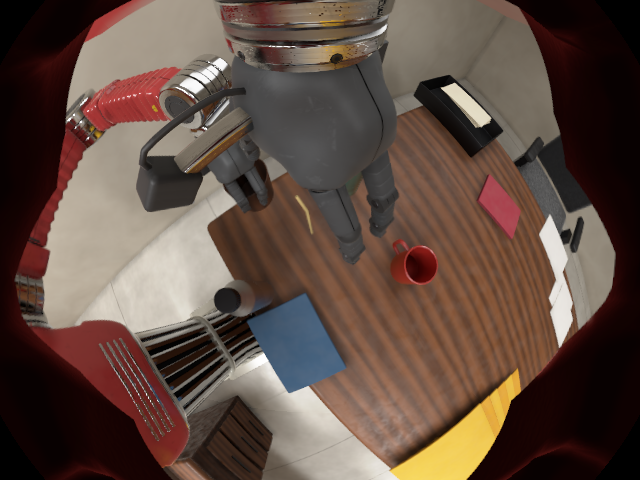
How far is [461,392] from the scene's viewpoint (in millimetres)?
518

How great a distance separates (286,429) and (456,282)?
1.444 meters

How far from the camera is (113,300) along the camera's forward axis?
122.2 cm

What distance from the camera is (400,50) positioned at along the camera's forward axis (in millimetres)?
1050

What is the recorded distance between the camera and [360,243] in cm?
15.9

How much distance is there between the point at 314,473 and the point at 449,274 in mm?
1819

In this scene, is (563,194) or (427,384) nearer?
(427,384)

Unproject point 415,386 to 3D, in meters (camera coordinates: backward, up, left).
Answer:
(-0.527, -0.451, -0.294)

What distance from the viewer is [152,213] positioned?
1115mm

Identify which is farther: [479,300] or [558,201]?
[558,201]

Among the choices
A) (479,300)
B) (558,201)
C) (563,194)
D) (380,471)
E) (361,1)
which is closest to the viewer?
(361,1)

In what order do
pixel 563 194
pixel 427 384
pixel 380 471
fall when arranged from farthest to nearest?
pixel 380 471, pixel 563 194, pixel 427 384

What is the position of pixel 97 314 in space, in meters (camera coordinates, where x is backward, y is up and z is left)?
(-1.181, -0.681, 2.034)

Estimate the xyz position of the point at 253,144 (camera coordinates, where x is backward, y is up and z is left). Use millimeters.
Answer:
(-177, 85, 59)

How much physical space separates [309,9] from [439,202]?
28.76 inches

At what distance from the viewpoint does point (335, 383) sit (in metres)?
0.529

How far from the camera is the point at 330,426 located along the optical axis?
112.4 cm

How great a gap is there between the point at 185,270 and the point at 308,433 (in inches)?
56.13

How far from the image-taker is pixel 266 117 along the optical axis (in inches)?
2.81

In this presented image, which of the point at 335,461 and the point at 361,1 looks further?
the point at 335,461

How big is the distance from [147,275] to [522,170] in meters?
2.688

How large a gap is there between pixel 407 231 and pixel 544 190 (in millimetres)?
1322

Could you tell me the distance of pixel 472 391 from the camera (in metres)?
0.517
